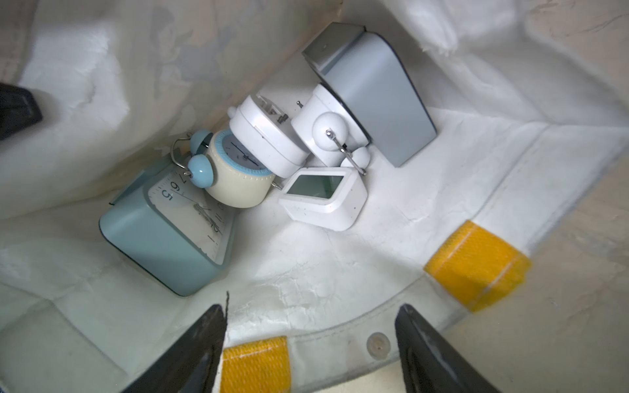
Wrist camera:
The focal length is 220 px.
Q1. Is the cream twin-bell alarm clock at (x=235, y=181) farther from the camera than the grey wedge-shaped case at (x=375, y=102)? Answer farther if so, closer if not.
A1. Farther

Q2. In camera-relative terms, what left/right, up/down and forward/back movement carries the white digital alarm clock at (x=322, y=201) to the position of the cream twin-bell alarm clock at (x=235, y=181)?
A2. Left 9.1cm / up 1.9cm / forward 3.7cm

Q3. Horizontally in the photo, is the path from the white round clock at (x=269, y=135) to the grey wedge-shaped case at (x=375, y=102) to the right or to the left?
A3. Right

